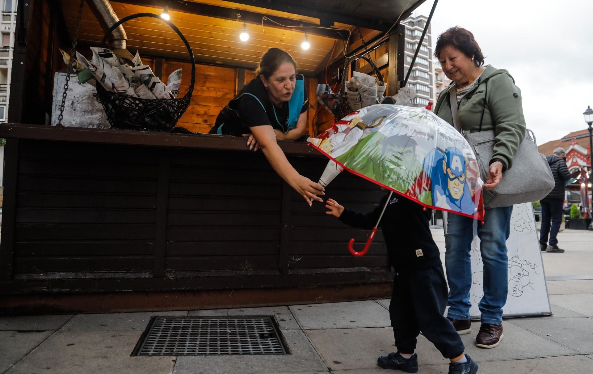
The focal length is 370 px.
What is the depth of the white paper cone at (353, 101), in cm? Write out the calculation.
Opposite edges: (349, 90), (353, 111)
Real size ≈ 17.9 cm
Size in pixels = √((353 - 349)² + (111 - 90)²) = 21 px
Distance = focal length · real size / size in pixels = 370 · 17.9 / 21 = 315.4 cm
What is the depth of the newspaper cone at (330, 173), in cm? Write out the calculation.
Opposite edges: (337, 163), (321, 185)
Real size ≈ 15.4 cm
Size in pixels = √((337 - 321)² + (185 - 163)²) = 27 px
Distance = focal length · real size / size in pixels = 370 · 15.4 / 27 = 211.0 cm
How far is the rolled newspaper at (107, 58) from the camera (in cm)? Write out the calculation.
Opposite edges: (95, 47), (119, 67)
Real size ≈ 21.8 cm
Size in pixels = √((119 - 95)² + (67 - 47)²) = 31 px
Distance = focal length · real size / size in pixels = 370 · 21.8 / 31 = 260.2 cm
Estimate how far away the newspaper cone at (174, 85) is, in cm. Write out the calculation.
Opposite edges: (179, 68), (172, 97)
Real size ≈ 23.7 cm
Size in pixels = √((179 - 172)² + (97 - 68)²) = 30 px
Distance = focal length · real size / size in pixels = 370 · 23.7 / 30 = 292.3 cm
